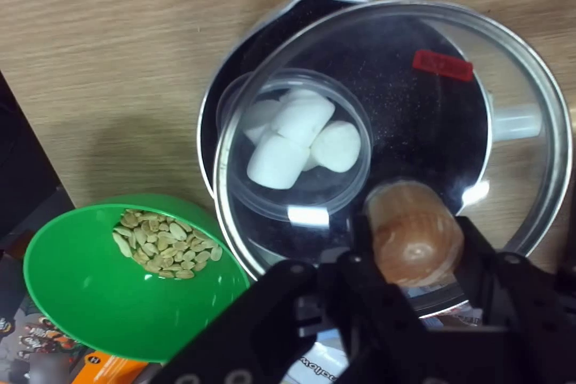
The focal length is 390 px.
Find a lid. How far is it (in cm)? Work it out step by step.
Location: (465, 127)
Edge pixels: (218, 148), (568, 117)
Size in the image = sqrt((568 - 218)**2 + (148 - 117)**2) = 351 px
True size ~ 15.9 cm
Distance from the camera = focal length * true size / size in the image = 390 * 15.9 / 351 = 17.7 cm
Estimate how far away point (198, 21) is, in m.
0.253
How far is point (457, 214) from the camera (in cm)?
20.5
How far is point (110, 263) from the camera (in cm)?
33.1
